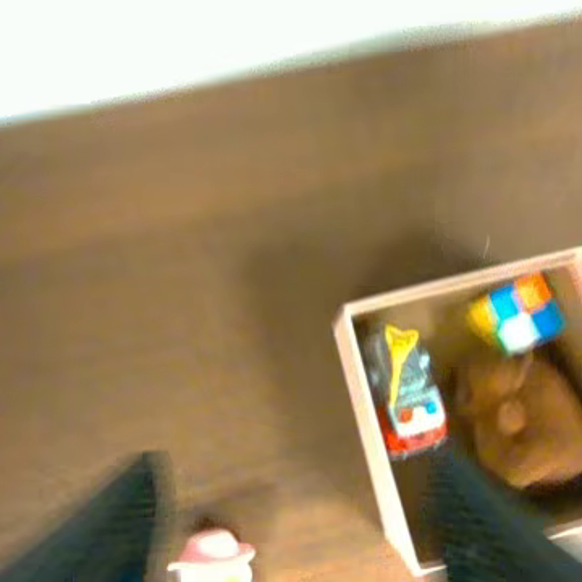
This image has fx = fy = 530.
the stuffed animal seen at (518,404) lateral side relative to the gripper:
Right
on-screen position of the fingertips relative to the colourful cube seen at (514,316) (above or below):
Below
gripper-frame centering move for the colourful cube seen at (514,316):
Right 17.7 cm and down 13.6 cm
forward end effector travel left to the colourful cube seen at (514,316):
31.1 cm
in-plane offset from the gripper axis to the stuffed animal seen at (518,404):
Right 16.7 cm and down 18.1 cm
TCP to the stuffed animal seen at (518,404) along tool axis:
25.2 cm
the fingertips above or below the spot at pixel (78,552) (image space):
Above
